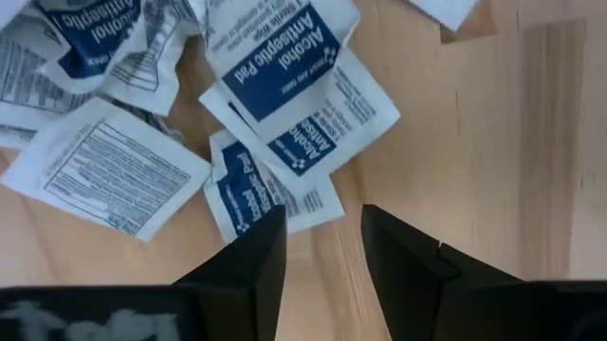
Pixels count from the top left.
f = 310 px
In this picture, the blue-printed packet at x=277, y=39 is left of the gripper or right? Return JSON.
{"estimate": "left"}
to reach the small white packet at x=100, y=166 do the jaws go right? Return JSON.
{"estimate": false}
